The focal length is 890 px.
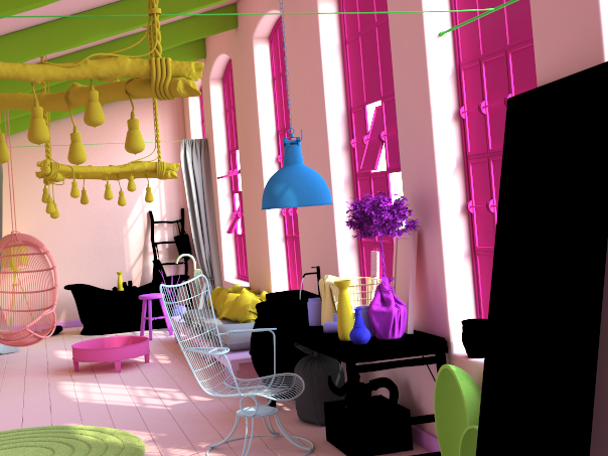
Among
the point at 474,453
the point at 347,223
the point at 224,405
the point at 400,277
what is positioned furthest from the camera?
the point at 224,405

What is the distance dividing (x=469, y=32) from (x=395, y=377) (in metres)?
2.58

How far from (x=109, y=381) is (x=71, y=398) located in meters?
0.78

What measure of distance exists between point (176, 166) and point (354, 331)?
470cm

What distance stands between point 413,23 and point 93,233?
30.5 ft

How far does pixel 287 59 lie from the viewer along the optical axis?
28.3 ft

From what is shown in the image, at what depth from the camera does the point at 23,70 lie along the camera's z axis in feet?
12.9

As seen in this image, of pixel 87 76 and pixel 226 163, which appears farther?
pixel 226 163

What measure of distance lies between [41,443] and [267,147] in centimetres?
437

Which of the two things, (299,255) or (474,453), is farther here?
(299,255)

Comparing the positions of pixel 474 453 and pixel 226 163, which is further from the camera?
pixel 226 163

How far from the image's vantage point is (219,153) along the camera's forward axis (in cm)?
1239

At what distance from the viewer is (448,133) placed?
5748 millimetres

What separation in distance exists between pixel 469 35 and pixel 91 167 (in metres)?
5.04

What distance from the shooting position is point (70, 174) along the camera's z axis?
10.4 metres

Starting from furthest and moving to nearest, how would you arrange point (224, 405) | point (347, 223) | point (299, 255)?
point (299, 255)
point (224, 405)
point (347, 223)

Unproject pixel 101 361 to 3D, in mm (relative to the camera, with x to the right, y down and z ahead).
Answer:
(-2222, 1466, 9720)

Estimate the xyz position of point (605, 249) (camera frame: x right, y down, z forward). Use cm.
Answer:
(119, 8, 367)

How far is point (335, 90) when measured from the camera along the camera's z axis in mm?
7689

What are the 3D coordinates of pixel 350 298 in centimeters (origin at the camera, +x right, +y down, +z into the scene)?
(32, 49, 633)

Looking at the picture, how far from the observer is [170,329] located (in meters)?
12.4

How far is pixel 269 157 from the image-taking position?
9.92 meters

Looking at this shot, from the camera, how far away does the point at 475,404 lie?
5131 mm
